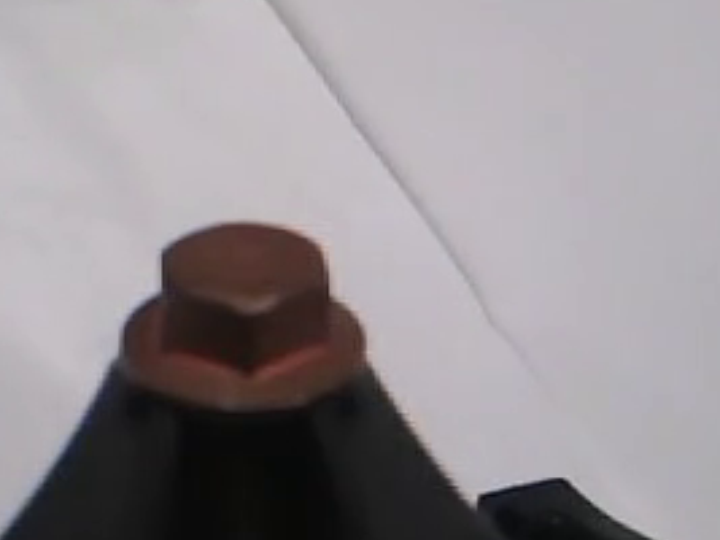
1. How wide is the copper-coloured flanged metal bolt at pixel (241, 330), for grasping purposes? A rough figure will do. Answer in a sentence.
The copper-coloured flanged metal bolt at pixel (241, 330) is approximately 18 mm in width.
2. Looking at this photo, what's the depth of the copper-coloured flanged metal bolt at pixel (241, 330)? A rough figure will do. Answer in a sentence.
Along the camera's viewing axis, the copper-coloured flanged metal bolt at pixel (241, 330) is 102 mm out.
